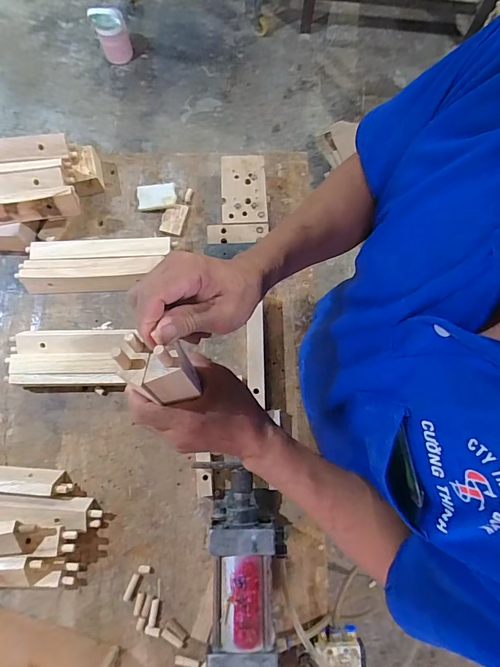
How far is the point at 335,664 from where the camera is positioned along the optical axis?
0.576 m

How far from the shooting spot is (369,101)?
5.930 feet

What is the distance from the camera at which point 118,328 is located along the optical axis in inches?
28.59

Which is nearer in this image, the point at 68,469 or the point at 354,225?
the point at 354,225

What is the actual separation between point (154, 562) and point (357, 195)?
611 millimetres

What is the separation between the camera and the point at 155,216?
77.7 cm

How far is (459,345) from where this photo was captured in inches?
10.01

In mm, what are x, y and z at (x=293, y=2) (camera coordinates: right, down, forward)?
(207, -1591, 1920)

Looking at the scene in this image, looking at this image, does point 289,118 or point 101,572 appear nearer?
point 101,572

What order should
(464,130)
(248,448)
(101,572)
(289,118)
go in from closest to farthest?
1. (464,130)
2. (248,448)
3. (101,572)
4. (289,118)

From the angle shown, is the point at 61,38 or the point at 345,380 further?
the point at 61,38

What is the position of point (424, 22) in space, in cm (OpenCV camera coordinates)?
(78.3, -139.3, 179.1)

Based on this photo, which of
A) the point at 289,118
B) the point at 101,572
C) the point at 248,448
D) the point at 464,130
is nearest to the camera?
the point at 464,130

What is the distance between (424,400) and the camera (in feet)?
0.934

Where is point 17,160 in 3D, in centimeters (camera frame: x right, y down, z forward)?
(-41.5, -30.8, 71.3)

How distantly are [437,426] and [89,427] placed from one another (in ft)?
1.907

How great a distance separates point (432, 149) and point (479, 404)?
0.184 m

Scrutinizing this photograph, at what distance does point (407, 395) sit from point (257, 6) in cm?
207.3

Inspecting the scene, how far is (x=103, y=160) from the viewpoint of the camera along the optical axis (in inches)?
31.40

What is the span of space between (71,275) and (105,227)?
0.124m

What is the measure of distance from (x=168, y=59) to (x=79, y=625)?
6.926ft

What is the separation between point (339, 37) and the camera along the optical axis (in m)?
1.837

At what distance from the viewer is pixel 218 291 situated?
1.136ft
